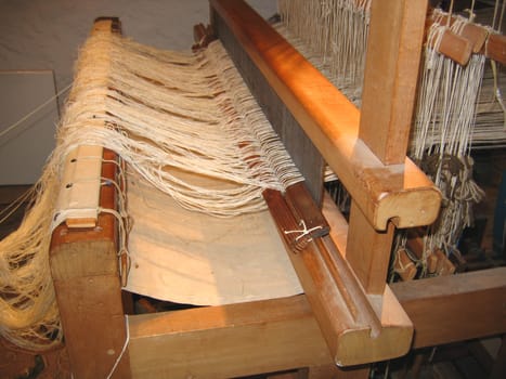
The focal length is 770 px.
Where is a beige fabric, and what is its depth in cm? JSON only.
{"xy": [203, 253], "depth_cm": 143.4}
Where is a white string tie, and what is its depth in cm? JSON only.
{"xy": [303, 231], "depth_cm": 127.4}
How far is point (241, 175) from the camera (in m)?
1.450
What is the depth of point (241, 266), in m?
1.403
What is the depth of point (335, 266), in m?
1.193
